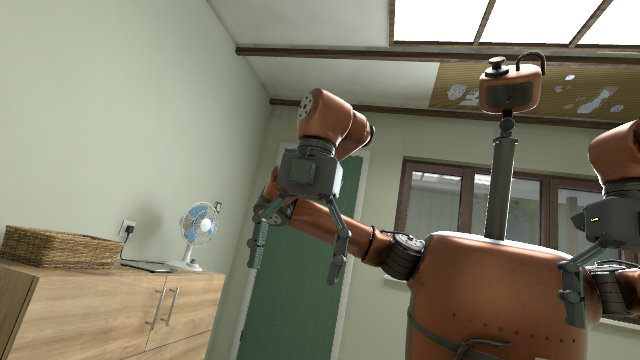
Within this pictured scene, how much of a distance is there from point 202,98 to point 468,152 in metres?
2.223

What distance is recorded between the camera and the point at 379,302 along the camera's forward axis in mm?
2496

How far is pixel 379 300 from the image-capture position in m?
2.500

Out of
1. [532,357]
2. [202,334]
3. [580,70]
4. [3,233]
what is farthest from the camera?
[580,70]

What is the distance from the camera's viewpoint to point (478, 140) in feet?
8.897

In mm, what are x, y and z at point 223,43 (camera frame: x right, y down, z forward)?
(-717, -1015, 2277)

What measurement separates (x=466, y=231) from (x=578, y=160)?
106.5 centimetres

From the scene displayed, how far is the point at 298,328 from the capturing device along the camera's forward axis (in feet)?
8.406

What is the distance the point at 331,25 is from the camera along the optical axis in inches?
79.99

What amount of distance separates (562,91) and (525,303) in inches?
89.63

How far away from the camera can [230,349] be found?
8.593ft

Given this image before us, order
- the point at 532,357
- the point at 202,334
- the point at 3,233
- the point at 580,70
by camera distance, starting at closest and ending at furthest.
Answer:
1. the point at 532,357
2. the point at 3,233
3. the point at 202,334
4. the point at 580,70

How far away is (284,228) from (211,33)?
1.682m

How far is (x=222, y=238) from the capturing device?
2620mm

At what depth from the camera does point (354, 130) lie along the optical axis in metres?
0.536

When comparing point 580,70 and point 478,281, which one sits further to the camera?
point 580,70

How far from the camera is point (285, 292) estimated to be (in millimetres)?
2667

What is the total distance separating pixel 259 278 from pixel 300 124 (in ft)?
8.163

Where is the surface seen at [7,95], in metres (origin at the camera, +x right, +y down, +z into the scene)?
(-1.108, -0.300, 1.086)

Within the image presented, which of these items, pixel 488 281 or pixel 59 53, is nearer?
pixel 488 281

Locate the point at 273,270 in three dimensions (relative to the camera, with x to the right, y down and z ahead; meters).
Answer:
(-0.416, 0.810, 2.742)

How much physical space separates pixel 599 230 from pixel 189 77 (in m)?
2.105
